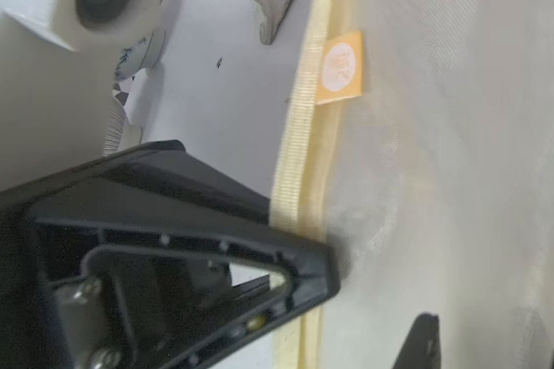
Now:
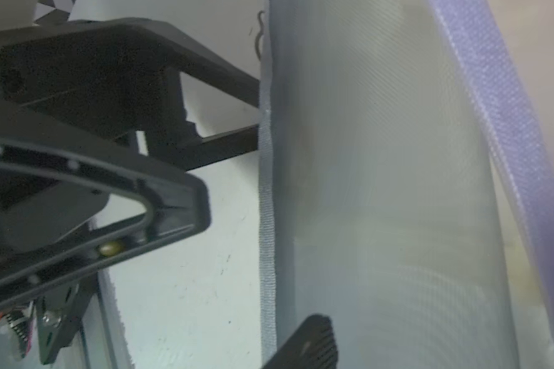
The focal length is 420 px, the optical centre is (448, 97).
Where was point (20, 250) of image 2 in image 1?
moved
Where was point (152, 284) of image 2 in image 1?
out of view
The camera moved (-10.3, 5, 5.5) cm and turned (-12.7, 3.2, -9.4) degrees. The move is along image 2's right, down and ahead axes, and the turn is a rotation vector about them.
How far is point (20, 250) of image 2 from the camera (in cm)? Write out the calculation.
In image 1: it moved, so can't triangulate
Depth ≈ 12.9 cm
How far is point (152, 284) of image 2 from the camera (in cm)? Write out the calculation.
In image 1: out of view, so can't triangulate
Depth ≈ 23.6 cm
